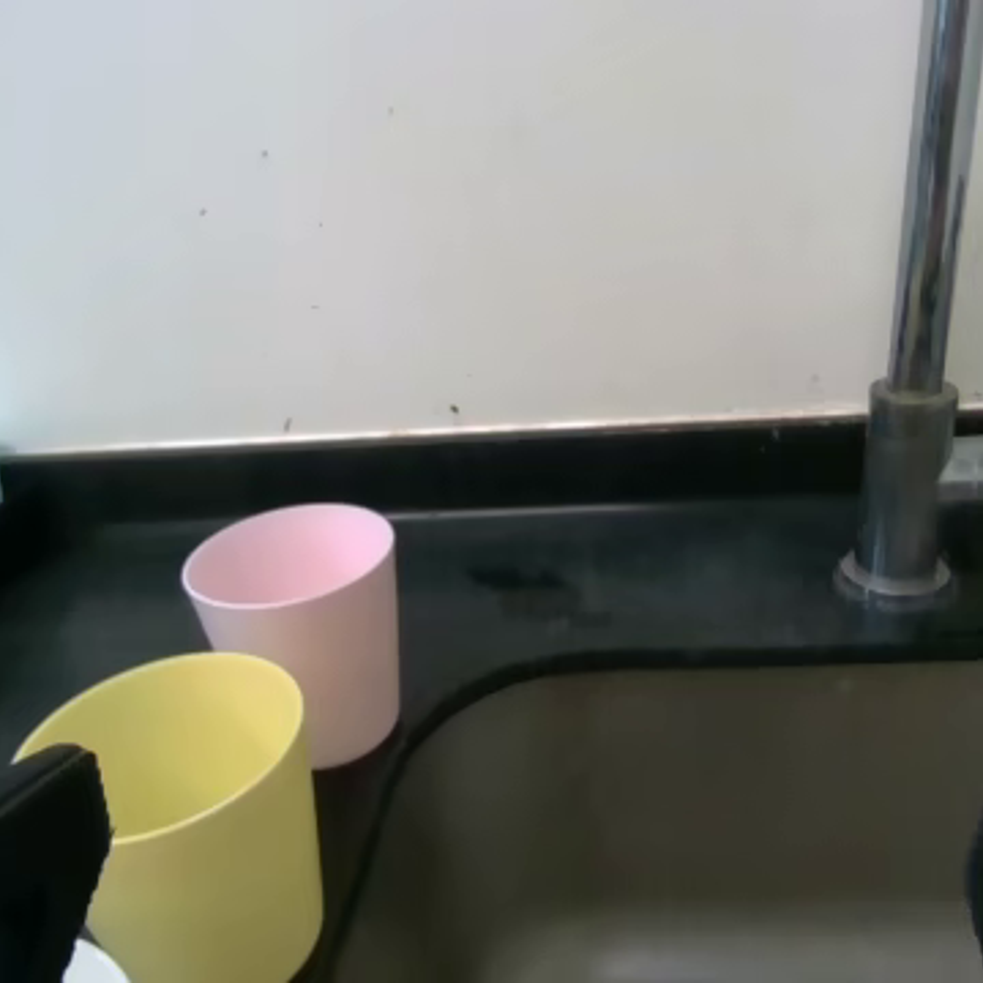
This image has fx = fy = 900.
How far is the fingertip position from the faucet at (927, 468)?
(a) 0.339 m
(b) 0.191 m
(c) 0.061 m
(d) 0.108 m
a
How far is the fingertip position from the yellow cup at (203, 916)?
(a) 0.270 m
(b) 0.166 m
b
